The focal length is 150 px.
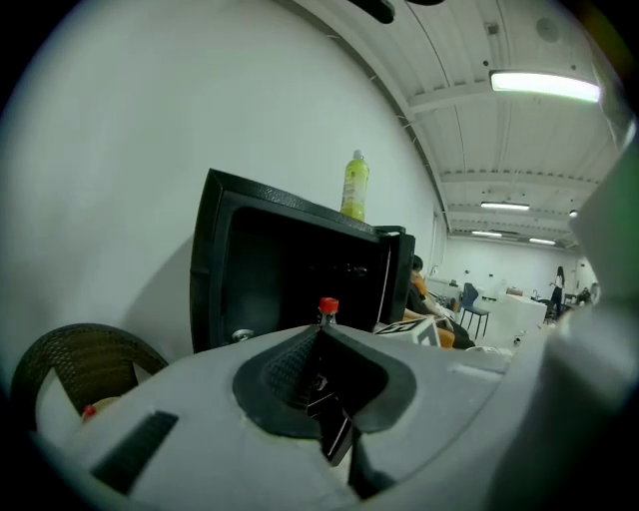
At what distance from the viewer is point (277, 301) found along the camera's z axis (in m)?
0.540

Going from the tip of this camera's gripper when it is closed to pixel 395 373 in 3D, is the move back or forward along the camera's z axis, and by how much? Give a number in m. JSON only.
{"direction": "back", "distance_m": 0.065}

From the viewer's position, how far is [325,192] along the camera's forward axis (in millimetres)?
737

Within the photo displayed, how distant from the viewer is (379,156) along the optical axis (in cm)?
107.4

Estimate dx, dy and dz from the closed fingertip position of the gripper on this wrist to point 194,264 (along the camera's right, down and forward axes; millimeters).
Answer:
(-141, -40, 21)

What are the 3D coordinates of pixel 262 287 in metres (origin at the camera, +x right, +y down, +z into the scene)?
(-0.205, 0.123, 0.498)

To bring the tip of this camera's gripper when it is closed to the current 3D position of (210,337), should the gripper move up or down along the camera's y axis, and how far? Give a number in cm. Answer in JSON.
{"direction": "down", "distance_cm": 4.8}

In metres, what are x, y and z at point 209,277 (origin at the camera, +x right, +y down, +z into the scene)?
(-0.121, 0.027, 0.140)

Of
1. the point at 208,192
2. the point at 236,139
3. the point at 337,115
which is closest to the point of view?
the point at 208,192

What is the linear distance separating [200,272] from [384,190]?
135.7 cm

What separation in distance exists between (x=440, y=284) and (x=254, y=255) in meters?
3.239

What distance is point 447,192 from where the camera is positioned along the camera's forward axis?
115.90 inches

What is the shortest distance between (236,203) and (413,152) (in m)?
2.546

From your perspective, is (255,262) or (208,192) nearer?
(208,192)

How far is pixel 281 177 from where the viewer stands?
1.860ft

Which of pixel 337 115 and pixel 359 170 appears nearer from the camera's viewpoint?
pixel 359 170

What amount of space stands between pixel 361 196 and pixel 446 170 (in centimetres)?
336.0

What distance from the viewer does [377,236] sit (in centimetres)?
32.4

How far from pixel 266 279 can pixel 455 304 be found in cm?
286.1

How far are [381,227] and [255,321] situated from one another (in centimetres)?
51.4

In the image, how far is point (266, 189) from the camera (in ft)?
0.553

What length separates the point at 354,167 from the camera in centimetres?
34.0

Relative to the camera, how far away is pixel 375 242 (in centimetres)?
32.2

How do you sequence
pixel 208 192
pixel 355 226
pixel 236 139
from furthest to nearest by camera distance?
pixel 236 139 > pixel 355 226 > pixel 208 192

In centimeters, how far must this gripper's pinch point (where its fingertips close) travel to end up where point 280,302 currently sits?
48.7

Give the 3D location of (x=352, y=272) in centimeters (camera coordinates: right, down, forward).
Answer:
(7.9, 5.0, 36.7)

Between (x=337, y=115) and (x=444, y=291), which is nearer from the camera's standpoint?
(x=337, y=115)
